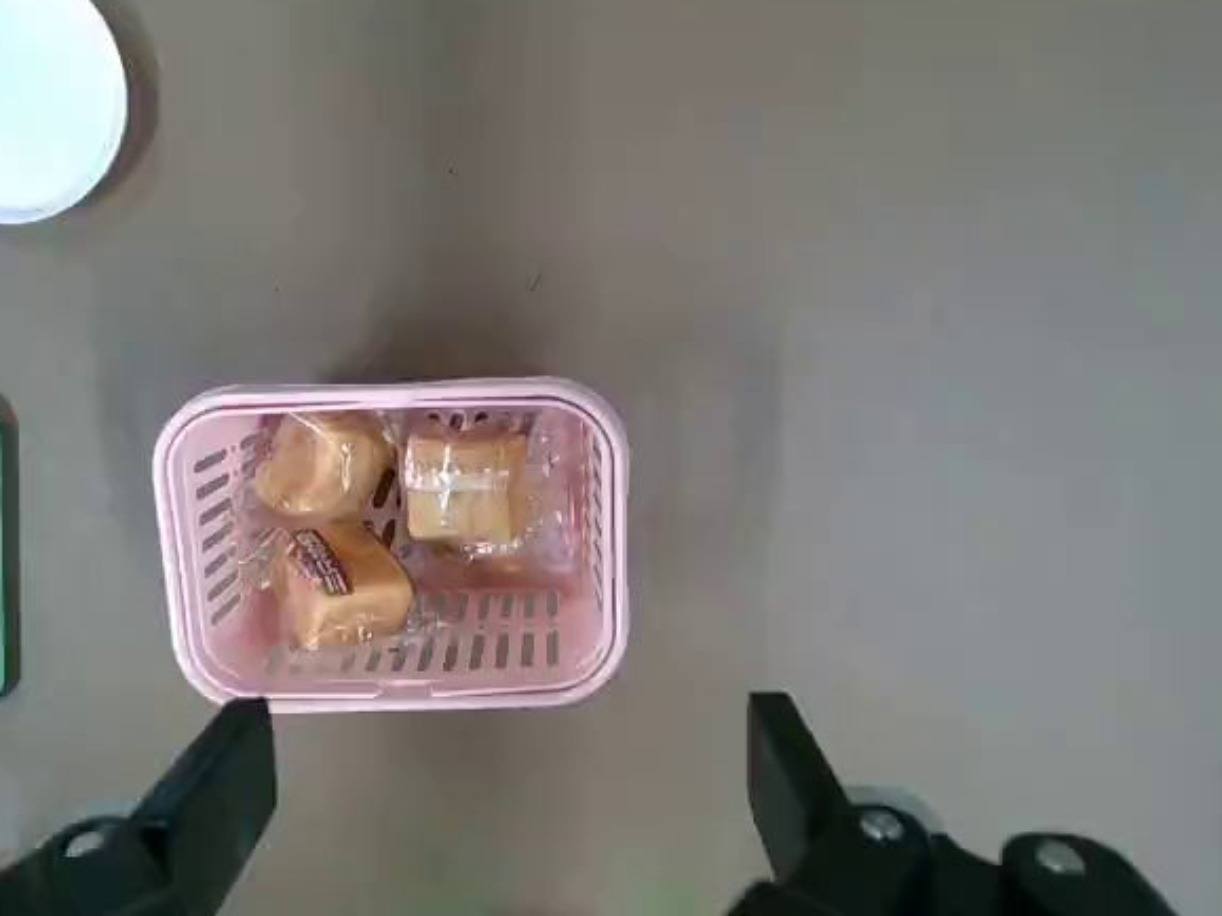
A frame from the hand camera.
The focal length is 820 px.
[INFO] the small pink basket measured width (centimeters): 27.5
